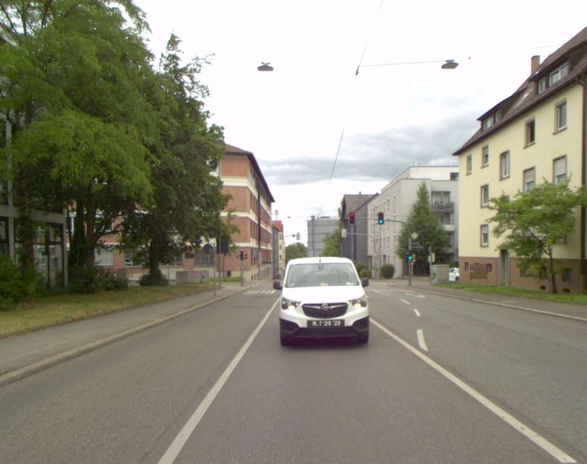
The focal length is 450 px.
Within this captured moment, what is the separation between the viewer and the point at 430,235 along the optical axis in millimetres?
53551

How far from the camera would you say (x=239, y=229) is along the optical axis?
5233cm

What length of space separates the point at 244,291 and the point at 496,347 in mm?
24630

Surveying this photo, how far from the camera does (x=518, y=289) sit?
1032 inches

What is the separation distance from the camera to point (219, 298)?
2423 cm

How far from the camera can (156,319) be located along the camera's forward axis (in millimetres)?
14704

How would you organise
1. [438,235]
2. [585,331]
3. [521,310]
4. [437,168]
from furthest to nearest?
[437,168] → [438,235] → [521,310] → [585,331]

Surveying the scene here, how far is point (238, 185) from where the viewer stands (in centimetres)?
5626

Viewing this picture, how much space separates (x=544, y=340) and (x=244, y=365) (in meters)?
7.28

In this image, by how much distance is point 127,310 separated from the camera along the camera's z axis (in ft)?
55.0

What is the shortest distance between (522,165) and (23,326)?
2738cm

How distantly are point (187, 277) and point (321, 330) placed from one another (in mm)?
31187

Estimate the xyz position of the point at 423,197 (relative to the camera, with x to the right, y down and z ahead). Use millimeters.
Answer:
(15837, -3959, 55595)

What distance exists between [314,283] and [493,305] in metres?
12.1

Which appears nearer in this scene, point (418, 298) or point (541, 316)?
point (541, 316)

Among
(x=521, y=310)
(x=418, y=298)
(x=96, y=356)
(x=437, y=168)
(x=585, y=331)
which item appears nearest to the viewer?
(x=96, y=356)

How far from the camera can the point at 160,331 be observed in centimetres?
1270

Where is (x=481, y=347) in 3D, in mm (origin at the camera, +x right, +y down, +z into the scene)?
(3961, 2443, 9326)

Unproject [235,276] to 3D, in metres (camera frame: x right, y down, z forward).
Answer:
(-7.07, 5.57, 55.55)

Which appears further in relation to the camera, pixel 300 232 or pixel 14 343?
pixel 300 232

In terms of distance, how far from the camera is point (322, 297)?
949cm

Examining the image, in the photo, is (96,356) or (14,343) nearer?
(96,356)

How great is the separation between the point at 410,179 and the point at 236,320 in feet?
157
